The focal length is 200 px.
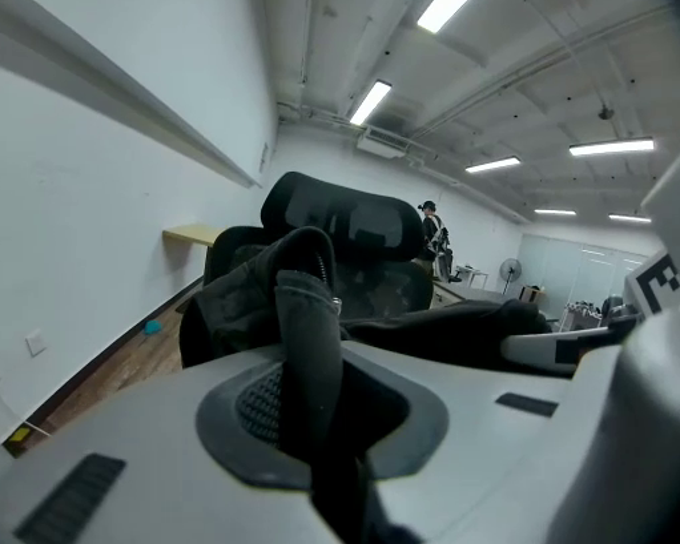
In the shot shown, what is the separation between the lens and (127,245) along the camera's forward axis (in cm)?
73.0

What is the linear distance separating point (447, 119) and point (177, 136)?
3776 millimetres

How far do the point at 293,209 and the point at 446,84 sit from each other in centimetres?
333.1

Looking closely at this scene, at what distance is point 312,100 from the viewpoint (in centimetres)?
269.5

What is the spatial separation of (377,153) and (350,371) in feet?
15.18

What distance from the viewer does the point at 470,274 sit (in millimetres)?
5000

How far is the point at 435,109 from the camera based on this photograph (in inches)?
101.60

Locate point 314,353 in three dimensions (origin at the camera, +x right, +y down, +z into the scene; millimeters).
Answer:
(-10, 35, 85)

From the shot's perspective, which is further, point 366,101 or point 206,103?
point 366,101

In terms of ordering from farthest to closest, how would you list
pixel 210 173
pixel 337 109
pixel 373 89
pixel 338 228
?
pixel 337 109 → pixel 373 89 → pixel 210 173 → pixel 338 228

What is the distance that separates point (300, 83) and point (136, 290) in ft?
10.07

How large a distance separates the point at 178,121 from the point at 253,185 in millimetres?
2360

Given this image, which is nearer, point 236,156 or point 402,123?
point 236,156

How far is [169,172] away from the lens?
3.045ft

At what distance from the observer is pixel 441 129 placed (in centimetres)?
316.5

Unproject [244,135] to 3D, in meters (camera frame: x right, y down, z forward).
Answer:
(-1.042, -1.520, 1.751)

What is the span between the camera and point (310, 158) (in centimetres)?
360.4

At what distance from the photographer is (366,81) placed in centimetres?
213.8

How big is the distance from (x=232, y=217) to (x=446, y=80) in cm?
355.8

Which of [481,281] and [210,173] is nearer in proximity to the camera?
[210,173]

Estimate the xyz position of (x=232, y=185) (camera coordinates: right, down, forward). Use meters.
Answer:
(-1.340, -1.070, 2.130)

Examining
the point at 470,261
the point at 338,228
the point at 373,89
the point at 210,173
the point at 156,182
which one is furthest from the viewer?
the point at 470,261

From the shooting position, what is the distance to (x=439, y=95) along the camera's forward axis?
2.21 m
